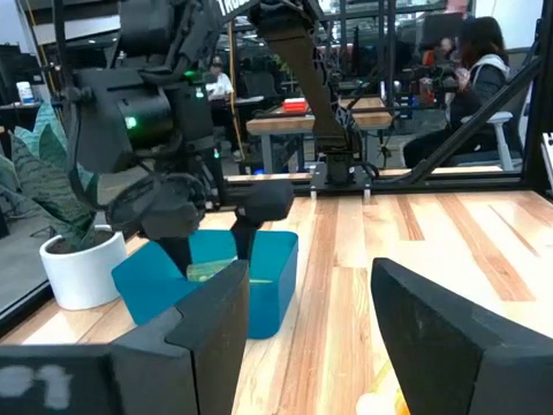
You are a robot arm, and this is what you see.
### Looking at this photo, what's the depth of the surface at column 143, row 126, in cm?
It's about 28.5 cm away.

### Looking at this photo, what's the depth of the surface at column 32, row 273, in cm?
It's about 253.1 cm away.

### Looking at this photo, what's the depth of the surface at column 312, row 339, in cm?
It's about 36.6 cm away.

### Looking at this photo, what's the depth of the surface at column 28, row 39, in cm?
It's about 433.3 cm away.

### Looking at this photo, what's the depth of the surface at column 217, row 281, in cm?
It's about 8.9 cm away.

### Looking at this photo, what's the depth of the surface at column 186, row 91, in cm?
It's about 32.3 cm away.

